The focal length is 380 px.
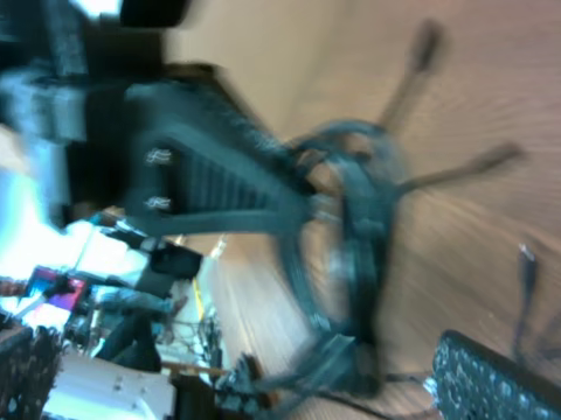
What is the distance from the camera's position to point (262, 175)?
13.7 cm

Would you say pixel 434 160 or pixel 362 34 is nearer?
pixel 434 160

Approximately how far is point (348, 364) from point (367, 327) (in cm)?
1.3

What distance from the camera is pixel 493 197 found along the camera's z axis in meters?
0.39

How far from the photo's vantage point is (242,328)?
72.5 cm

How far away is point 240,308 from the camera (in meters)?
0.76

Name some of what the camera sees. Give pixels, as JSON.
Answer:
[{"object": "cables", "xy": [348, 222]}]

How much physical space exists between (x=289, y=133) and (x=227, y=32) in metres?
0.28

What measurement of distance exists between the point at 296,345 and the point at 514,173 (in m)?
0.36

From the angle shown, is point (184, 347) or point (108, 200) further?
point (184, 347)

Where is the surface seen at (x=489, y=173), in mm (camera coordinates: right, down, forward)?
(216, -38, 409)

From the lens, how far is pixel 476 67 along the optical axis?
492 mm

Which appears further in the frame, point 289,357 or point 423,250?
point 289,357

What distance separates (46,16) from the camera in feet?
0.54

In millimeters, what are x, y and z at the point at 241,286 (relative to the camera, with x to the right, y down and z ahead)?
(-84, 163, 804)

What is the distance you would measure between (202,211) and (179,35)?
2.675ft

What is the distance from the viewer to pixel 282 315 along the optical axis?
2.042ft

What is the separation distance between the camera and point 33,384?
77mm
